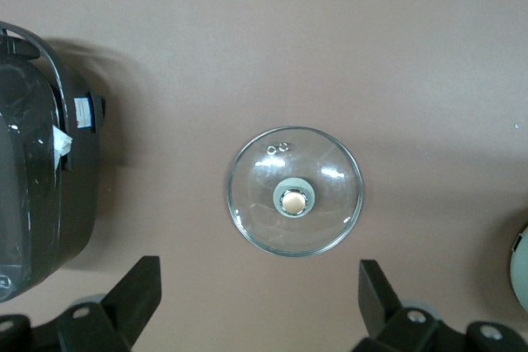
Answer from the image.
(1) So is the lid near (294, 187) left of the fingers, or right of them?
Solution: right
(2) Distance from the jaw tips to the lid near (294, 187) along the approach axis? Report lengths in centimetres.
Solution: ~38.9 centimetres
